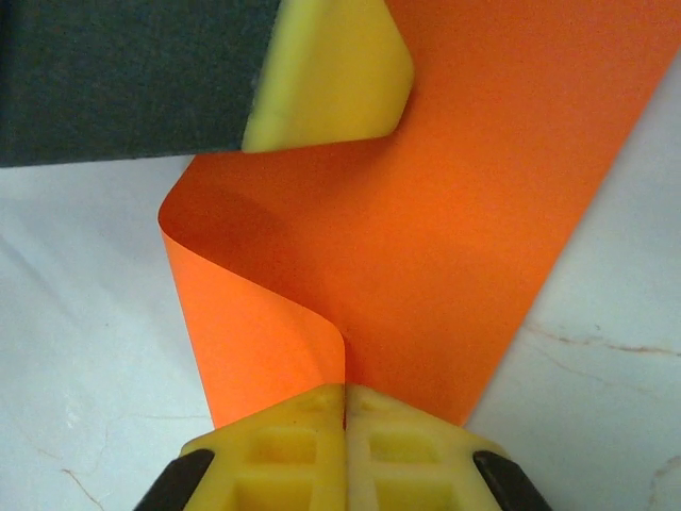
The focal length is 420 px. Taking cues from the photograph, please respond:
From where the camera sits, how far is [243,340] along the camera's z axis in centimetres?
11.7

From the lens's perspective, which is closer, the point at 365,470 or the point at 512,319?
the point at 365,470

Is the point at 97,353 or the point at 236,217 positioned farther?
the point at 97,353

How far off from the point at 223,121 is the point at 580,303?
0.070 meters

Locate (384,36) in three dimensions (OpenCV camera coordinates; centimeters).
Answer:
(0.8, -3.8, 7.2)

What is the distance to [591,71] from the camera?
7.5cm

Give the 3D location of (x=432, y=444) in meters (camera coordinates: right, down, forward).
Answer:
(0.016, 0.031, 0.069)

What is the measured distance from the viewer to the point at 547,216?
79mm

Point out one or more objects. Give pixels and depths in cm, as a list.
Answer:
- paper [447, 235]: 8.9 cm

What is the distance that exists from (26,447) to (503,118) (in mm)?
242

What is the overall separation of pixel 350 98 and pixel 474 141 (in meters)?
0.029

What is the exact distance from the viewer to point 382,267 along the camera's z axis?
9.7 centimetres

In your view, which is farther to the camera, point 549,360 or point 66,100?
point 549,360

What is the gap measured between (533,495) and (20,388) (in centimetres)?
22.8

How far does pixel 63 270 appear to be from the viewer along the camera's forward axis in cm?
17.2

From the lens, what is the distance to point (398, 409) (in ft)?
0.257

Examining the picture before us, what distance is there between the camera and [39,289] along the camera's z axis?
0.599 feet

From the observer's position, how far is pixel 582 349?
7.7 cm
